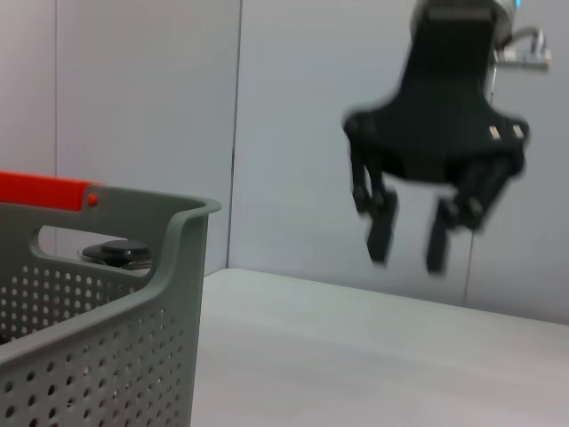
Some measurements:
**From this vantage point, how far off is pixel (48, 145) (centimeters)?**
53.0 cm.

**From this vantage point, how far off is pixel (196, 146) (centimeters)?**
77.9 cm.

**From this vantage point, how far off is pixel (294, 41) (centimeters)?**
82.8 cm.

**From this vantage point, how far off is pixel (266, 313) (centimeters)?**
70.3 cm.

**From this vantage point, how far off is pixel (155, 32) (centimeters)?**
65.8 cm.

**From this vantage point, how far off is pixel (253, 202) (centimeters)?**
89.2 cm.

